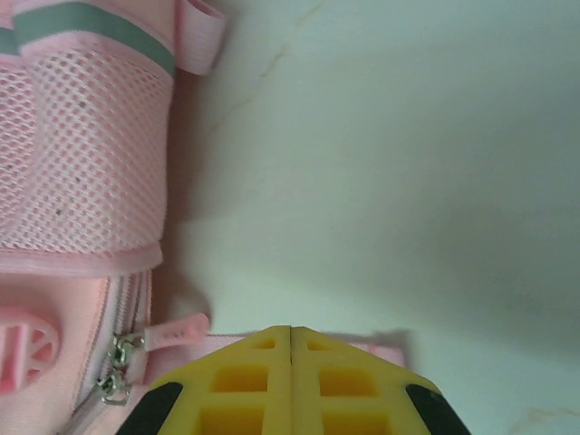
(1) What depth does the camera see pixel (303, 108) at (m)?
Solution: Approximately 0.153 m.
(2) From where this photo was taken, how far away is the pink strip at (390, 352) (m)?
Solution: 0.132 m from the camera.
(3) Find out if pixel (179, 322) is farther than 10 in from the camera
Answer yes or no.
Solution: no
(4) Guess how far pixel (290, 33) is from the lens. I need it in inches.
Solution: Roughly 6.2 in from the viewpoint.
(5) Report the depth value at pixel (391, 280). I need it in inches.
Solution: Roughly 5.3 in from the viewpoint.
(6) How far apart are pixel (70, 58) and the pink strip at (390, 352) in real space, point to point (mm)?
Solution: I get 150 mm.
